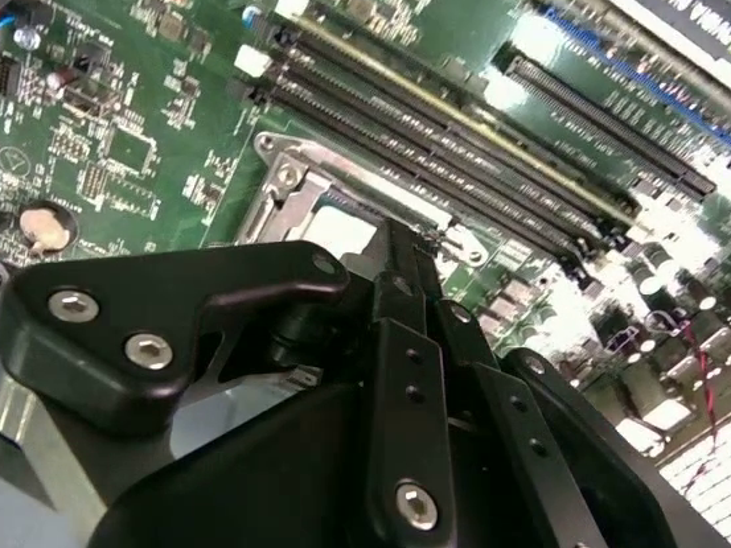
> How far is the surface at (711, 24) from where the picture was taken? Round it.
It's roughly 11 cm from the lens.
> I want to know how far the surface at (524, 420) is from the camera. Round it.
Maybe 9 cm.
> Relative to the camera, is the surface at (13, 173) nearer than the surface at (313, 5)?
no
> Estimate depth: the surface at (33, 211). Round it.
The depth is 21 cm.
